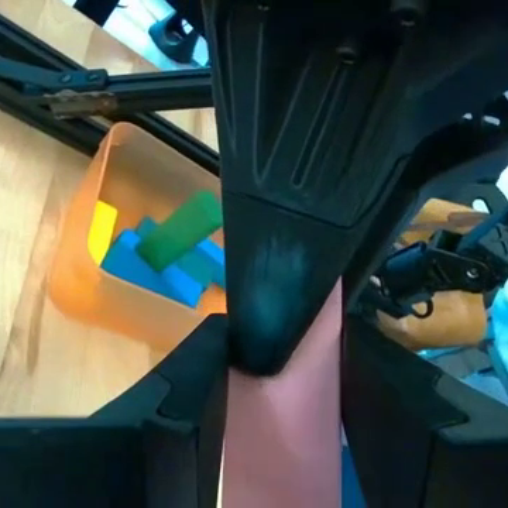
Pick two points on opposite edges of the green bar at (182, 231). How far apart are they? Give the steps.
True size ≈ 2.4 cm
Opposite edges: (169, 216), (193, 244)
Apparent size = √((193 - 169)² + (244 - 216)²) = 37 px
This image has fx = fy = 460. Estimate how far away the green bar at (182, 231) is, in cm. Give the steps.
Depth = focal length × true size / apparent size = 460 × 2.4 / 37 = 29.8 cm
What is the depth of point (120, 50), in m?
0.465
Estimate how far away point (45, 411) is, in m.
0.252
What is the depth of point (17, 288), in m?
0.274
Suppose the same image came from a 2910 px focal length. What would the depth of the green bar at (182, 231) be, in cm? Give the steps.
Depth = focal length × true size / apparent size = 2910 × 2.4 / 37 = 188.8 cm
